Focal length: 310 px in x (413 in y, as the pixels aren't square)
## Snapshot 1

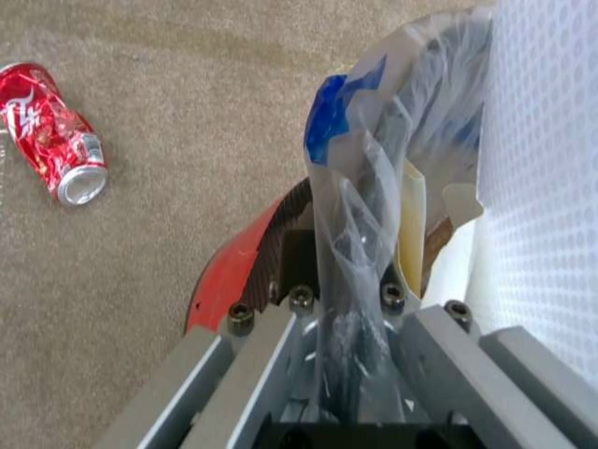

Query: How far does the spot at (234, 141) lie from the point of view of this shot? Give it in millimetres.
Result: 473 mm.
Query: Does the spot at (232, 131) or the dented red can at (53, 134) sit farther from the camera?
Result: The spot at (232, 131).
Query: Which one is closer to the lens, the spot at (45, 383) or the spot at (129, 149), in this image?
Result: The spot at (45, 383).
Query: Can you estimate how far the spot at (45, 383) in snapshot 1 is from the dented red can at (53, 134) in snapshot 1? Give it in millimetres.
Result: 207 mm.
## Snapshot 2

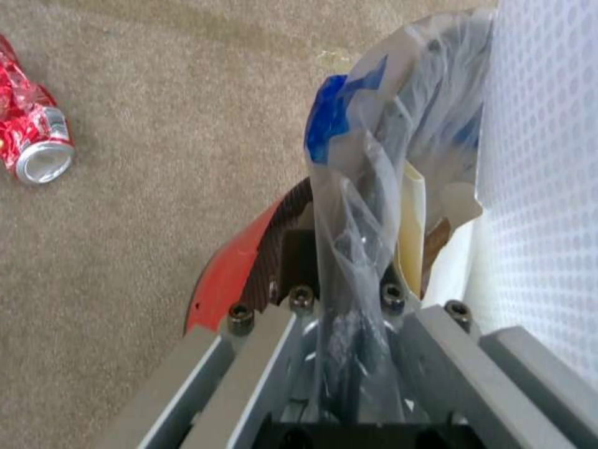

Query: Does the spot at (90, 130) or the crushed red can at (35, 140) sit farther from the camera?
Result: The spot at (90, 130).
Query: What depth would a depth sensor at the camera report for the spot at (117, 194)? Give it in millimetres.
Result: 382 mm.
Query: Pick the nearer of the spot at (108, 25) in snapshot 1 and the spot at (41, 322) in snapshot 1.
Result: The spot at (41, 322) in snapshot 1.
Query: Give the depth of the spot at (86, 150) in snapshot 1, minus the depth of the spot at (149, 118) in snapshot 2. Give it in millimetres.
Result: -73 mm.
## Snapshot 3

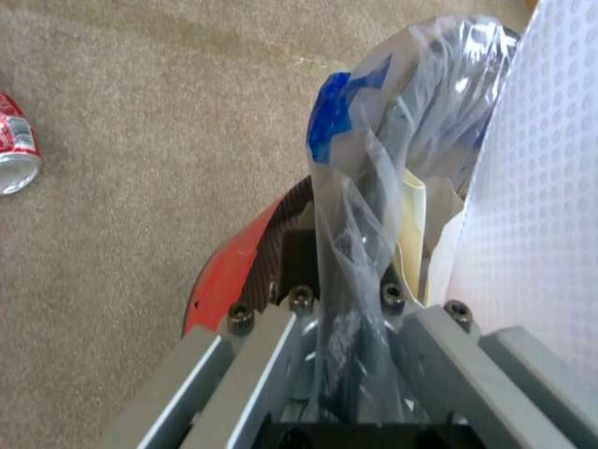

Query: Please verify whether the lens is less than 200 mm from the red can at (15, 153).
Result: No.
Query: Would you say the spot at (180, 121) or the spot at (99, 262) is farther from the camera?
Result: The spot at (180, 121).
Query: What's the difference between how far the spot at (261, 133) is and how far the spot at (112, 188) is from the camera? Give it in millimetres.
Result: 124 mm.
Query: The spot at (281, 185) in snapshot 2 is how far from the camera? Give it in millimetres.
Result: 484 mm.
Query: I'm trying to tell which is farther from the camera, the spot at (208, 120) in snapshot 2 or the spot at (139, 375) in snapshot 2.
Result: The spot at (208, 120) in snapshot 2.
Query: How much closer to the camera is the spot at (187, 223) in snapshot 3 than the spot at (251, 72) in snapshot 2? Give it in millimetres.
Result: 86 mm.
